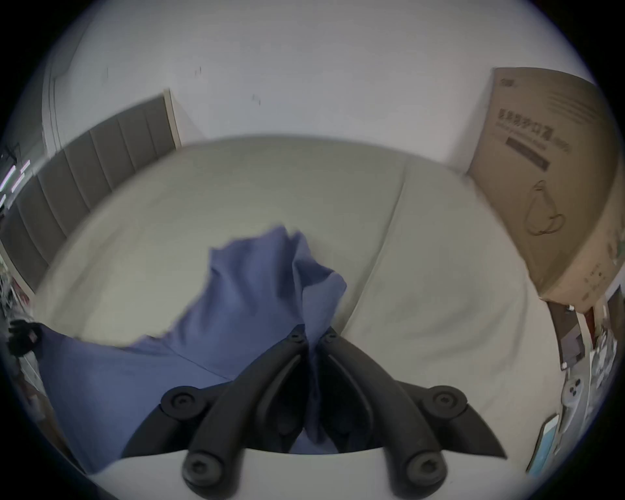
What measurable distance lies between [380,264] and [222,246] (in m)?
0.20

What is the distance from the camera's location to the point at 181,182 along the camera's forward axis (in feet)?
1.21

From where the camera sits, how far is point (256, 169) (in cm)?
38.9

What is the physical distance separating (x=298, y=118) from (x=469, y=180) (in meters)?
0.71

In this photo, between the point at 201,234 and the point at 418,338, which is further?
the point at 201,234

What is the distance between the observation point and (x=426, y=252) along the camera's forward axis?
23.0cm

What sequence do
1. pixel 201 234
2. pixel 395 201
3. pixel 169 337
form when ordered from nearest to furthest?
pixel 169 337
pixel 201 234
pixel 395 201

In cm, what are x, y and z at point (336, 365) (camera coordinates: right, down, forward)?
(1.0, 5.0, 7.0)

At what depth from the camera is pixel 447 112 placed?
429mm

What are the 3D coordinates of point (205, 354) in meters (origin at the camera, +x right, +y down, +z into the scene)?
(-0.097, 0.095, 0.133)

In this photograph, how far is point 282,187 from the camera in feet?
1.07

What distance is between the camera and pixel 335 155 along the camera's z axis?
1.522 ft

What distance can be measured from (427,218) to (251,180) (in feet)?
1.14

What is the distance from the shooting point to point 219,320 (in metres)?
0.15

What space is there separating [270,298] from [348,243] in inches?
4.82

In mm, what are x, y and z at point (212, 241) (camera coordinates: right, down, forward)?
(-139, -12, 233)

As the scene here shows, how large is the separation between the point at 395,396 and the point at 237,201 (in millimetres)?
326

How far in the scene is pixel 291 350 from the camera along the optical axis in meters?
0.08

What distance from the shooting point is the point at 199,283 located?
187 mm

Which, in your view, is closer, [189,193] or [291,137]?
[189,193]

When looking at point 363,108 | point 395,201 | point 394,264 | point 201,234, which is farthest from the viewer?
point 363,108

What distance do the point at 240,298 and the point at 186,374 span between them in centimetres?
9.4

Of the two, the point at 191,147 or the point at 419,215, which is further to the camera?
the point at 191,147
